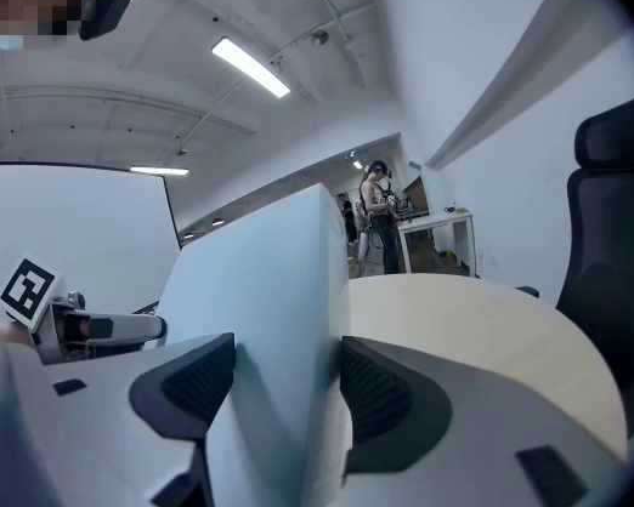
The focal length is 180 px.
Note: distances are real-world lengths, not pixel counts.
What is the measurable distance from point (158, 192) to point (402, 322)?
1.563 m

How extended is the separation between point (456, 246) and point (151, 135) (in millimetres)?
5566

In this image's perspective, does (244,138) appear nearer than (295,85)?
No

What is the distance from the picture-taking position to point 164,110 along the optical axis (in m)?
1.771

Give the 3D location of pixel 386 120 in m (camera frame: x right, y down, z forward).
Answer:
(1.222, -2.161, 2.634)

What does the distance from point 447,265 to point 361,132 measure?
2.479 meters

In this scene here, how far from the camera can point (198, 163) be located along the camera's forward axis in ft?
13.539

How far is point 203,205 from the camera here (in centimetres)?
464.5

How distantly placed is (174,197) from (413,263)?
23.074 ft

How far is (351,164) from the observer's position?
5061mm

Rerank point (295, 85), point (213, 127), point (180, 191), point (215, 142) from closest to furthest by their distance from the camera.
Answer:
point (295, 85) < point (213, 127) < point (215, 142) < point (180, 191)

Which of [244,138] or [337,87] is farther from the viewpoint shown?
[244,138]

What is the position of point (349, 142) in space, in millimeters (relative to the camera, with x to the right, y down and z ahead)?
(611, -1923, 2958)

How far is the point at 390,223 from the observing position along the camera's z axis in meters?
2.046

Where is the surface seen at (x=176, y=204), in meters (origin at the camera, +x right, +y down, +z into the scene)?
(-4.708, -1.709, 5.032)

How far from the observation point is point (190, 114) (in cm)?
213.8

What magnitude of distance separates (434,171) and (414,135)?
24.49 inches

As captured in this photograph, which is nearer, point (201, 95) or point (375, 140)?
point (201, 95)

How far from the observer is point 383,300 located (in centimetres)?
57.6

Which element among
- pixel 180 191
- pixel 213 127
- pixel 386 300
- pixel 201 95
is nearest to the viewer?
pixel 386 300

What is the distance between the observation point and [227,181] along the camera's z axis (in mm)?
4105

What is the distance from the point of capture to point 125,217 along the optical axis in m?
0.723

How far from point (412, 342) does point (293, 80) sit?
138.45 inches
